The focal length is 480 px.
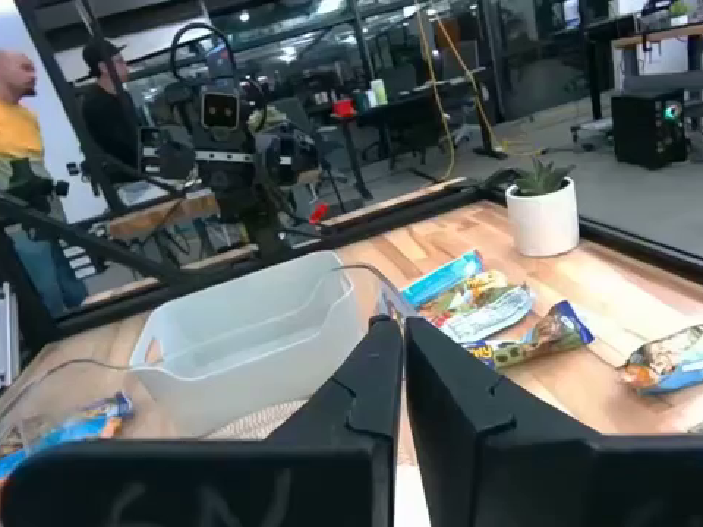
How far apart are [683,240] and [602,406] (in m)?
2.390

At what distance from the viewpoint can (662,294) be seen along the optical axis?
1.336ft

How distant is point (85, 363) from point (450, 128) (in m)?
4.665

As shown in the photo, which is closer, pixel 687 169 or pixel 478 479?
pixel 478 479

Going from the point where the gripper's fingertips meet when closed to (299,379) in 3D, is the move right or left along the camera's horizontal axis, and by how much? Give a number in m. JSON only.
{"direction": "left", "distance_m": 0.057}

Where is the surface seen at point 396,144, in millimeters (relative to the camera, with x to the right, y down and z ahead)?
(456, -1212, 4825)

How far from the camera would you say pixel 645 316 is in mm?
387

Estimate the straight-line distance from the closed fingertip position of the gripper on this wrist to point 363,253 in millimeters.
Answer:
602

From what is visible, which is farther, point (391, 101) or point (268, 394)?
point (391, 101)

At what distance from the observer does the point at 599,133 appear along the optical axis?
4034 mm

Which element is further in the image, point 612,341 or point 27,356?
point 27,356

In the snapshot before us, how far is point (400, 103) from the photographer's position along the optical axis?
4.512 metres

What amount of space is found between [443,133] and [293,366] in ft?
15.510

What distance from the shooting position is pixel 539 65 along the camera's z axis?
4.674 metres

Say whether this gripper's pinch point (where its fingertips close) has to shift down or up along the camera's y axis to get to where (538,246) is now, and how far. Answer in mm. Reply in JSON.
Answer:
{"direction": "up", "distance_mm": 37}

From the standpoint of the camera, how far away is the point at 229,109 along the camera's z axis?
0.573m

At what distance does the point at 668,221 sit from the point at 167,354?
107.27 inches

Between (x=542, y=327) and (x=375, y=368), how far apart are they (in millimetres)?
337

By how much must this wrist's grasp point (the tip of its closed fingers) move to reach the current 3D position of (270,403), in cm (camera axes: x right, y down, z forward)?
(-8.2, 10.0, 29.6)

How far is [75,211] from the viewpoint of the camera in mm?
1882

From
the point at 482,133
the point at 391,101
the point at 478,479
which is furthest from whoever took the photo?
the point at 482,133

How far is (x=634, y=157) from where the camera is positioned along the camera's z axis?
3.347m

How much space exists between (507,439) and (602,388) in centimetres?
31.8

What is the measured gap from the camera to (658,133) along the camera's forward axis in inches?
121.70

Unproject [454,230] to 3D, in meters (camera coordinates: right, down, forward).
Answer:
(0.152, -0.049, 0.698)

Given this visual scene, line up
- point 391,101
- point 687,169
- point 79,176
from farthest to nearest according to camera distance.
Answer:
point 391,101, point 687,169, point 79,176

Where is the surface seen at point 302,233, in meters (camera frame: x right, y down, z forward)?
(-0.078, -0.048, 0.768)
